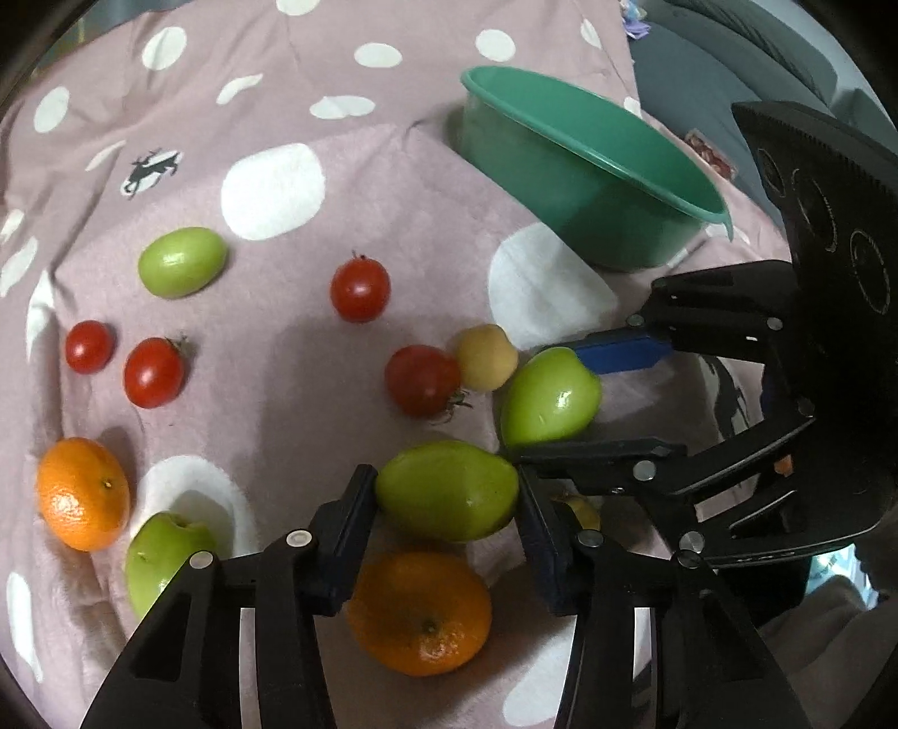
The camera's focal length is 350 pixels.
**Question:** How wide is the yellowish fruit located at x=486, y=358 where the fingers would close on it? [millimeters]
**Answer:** 25 millimeters.

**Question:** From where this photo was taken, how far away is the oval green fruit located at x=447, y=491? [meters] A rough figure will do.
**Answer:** 0.09 meters.

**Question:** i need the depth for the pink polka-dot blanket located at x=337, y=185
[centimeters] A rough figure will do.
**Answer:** 19 centimeters.

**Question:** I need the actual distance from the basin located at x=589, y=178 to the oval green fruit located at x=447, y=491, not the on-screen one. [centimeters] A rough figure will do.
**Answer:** 15 centimeters.

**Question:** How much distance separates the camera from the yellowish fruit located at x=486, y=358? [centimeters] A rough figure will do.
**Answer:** 13 centimeters.

